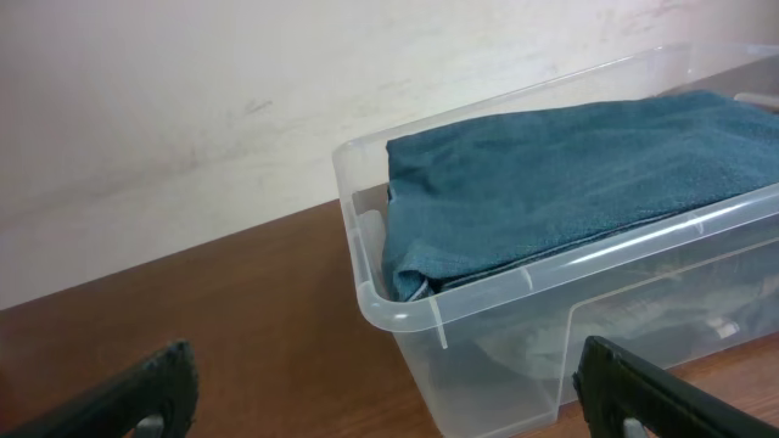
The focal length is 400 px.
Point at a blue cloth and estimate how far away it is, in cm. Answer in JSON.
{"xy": [520, 184], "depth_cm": 31.1}
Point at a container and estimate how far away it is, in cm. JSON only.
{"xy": [666, 287], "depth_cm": 20.5}
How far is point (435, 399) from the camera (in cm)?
21.6
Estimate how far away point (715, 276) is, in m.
0.209
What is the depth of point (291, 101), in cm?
54.8
